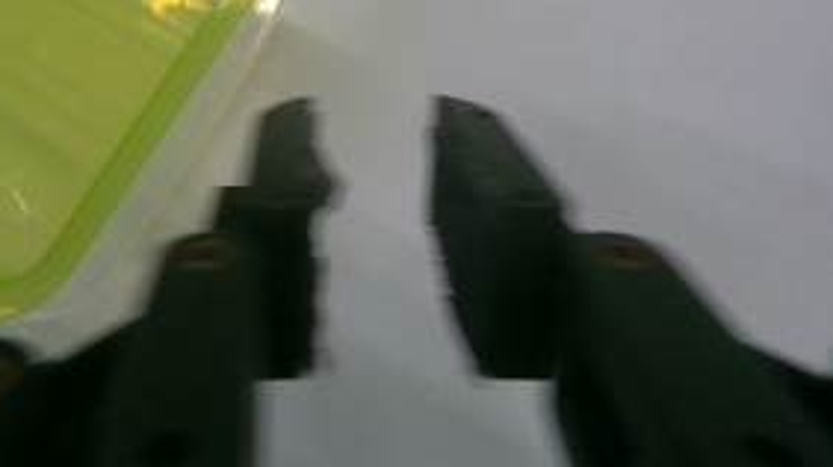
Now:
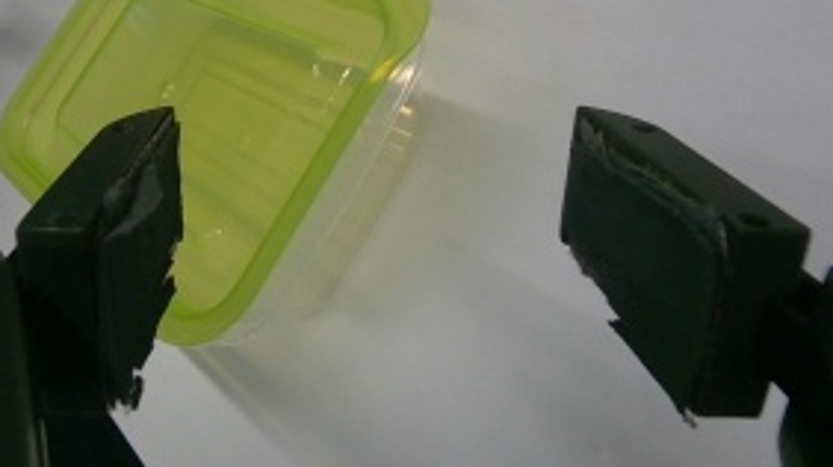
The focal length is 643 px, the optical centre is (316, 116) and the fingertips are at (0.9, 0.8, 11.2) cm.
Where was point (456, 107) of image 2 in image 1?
[316, 41]
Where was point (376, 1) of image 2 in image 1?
out of view
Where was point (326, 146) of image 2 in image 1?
[171, 78]
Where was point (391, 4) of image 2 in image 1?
out of view
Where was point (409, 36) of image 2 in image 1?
out of view
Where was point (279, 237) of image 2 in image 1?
[112, 185]
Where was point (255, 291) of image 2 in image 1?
[82, 250]
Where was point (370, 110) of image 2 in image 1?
[228, 41]
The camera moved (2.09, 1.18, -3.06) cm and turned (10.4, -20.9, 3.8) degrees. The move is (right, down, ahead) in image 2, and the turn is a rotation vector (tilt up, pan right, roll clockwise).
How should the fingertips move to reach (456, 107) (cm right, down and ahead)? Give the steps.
In image 1: (316, 41)
Lens distortion: small
With the camera's turn undone = (316, 41) rotated by (-10.4, 20.9, -3.8) degrees = (560, 150)
Disparity in x = 560 - 456 = 104 px
Pixels from centre = 560 - 316 = 244 px
Depth = (focal length × move right - pixels from centre × move ahead) / disparity = (643 × 2.09 - 244 × (-3.06)) / 104 = (1343.87 - (-746.64)) / 104 = 2090.51 / 104 = 20.1 cm
Right of the camera = (x - centre x) × depth / focal length = (456 - 316) × 20.1 / 643 = 4.4 cm
Down from the camera = (y - centre y) × depth / focal length = (107 - 116) × 20.1 / 643 = -0.3 cm
Offset = (right, down, depth) - fingertips = (4.4, -0.3, 20.1) - (0.9, 0.8, 11.2) = (3.5, -1.1, 8.9) cm
If I closed now, would that point be between the fingertips? no
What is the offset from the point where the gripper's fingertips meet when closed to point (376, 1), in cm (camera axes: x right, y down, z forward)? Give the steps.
In image 1: out of view, so can't triangulate
Depth ≈ 17.2 cm
Right of the camera = (x - centre x) × depth / focal length = (376 - 316) × 17.2 / 643 = 1.6 cm
Down from the camera = (y - centre y) × depth / focal length = (1 - 116) × 17.2 / 643 = -3.1 cm
Offset = (right, down, depth) - fingertips = (1.6, -3.1, 17.2) - (0.9, 0.8, 11.2) = (0.7, -3.9, 6.0) cm
If I closed now, would that point be between the fingertips? no
